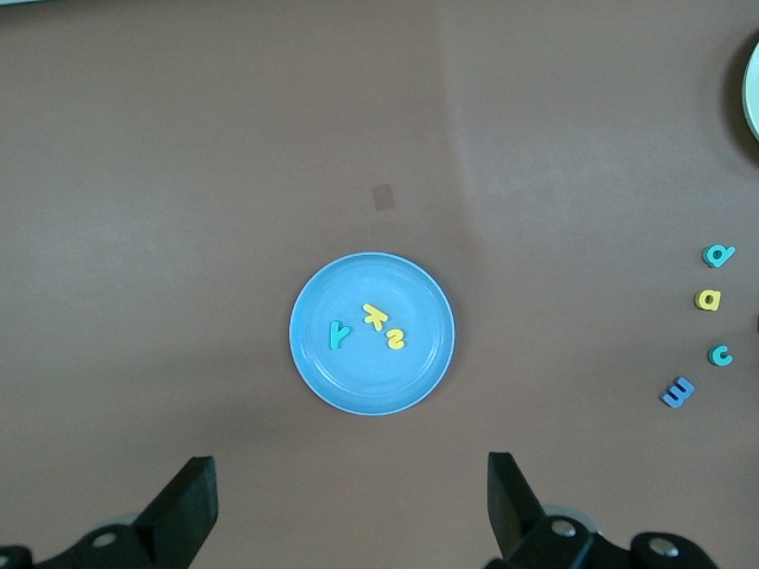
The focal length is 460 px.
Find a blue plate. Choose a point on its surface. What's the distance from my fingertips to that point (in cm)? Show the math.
Where the fingertips would meet: at (354, 463), depth ≈ 16.4 cm
Blue plate: at (312, 356), depth ≈ 56.7 cm
Ahead = object depth - fingertip depth = 56.7 - 16.4 = 40.3 cm
Right of the fingertips ≈ -7.7 cm
Down from the fingertips ≈ 2.0 cm
Straight-line distance = √(ahead² + right² + down²) = √(40.3² + (-7.7)² + 2.0²) = 41.1 cm
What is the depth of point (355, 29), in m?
0.55
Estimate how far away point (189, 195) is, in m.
0.57
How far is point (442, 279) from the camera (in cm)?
56.9
